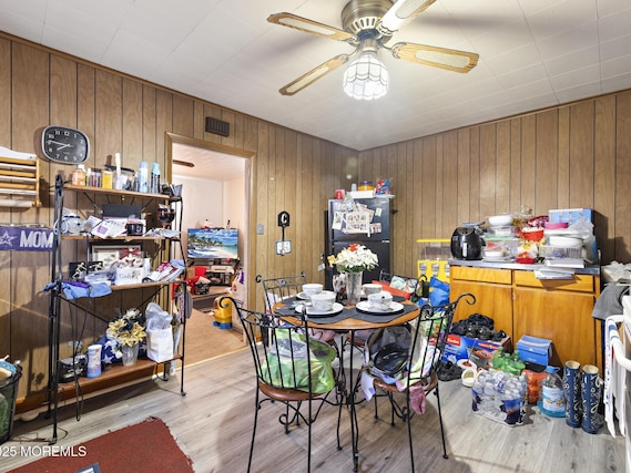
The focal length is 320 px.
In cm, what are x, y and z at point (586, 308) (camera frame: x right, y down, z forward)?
(216, 57, 240)

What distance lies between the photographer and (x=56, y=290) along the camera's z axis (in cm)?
210

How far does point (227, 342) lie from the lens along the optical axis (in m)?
3.67

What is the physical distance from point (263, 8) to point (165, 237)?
5.70ft

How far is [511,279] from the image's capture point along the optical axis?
2803 mm

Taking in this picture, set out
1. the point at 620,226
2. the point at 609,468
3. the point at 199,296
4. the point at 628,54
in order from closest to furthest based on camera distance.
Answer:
the point at 609,468, the point at 628,54, the point at 620,226, the point at 199,296

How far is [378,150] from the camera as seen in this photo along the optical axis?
451 cm

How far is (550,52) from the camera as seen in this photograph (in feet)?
7.11

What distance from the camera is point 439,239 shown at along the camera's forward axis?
12.1ft

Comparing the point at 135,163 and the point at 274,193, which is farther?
the point at 274,193

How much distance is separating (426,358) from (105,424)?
6.84 feet

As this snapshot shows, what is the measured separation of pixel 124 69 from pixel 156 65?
0.29 meters

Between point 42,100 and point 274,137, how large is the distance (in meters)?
2.03

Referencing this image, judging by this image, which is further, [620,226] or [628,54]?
[620,226]

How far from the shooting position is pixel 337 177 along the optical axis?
451 cm

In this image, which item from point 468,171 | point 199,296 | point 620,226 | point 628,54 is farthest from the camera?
point 199,296

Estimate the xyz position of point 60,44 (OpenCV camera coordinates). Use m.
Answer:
(-1.76, -1.33, 2.28)

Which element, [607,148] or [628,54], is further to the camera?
[607,148]

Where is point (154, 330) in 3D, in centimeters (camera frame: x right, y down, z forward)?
(-121, 72, 246)

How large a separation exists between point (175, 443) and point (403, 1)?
257 cm

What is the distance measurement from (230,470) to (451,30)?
9.48 feet

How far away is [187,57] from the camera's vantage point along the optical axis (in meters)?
2.39

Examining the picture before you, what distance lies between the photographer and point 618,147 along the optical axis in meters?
2.70
